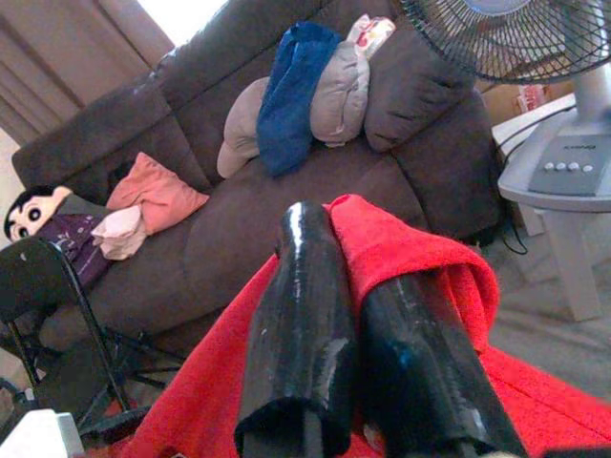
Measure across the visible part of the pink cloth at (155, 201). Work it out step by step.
Physical size ≈ 19.6 cm
Edge pixels: (144, 218), (174, 173)
Apparent size = √((174 − 144)² + (218 − 173)²) = 54 px
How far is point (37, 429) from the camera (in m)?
0.224
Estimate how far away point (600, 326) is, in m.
0.727
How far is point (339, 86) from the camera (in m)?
0.877
